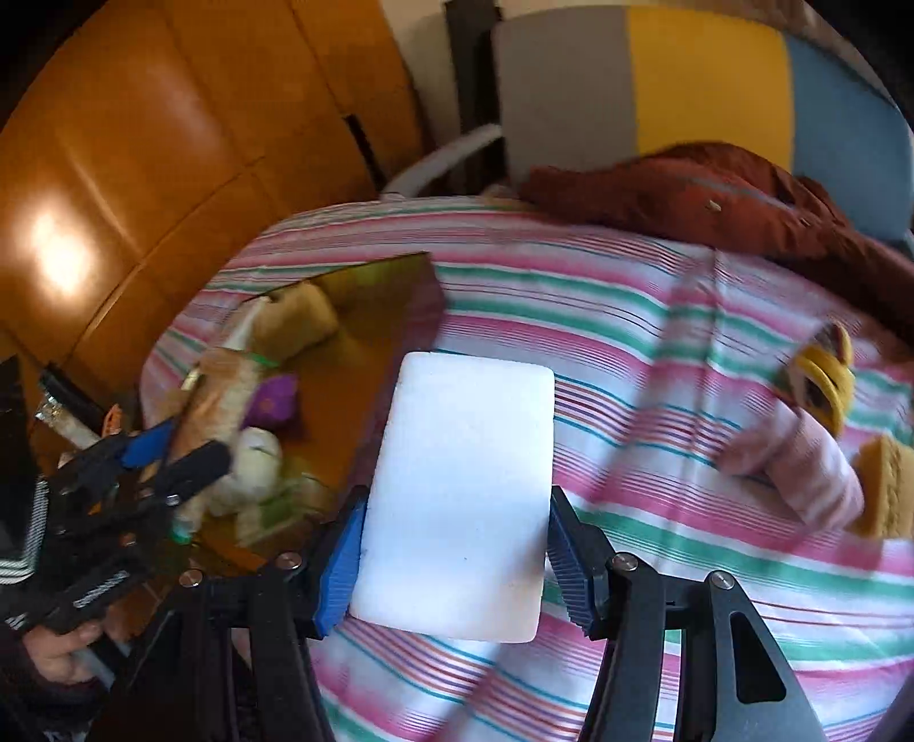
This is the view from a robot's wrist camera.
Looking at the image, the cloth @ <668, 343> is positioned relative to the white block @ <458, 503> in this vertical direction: up.
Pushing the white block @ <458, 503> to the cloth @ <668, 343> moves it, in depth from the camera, farther
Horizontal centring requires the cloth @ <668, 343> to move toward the left.
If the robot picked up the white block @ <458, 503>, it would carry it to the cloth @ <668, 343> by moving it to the right in the frame.
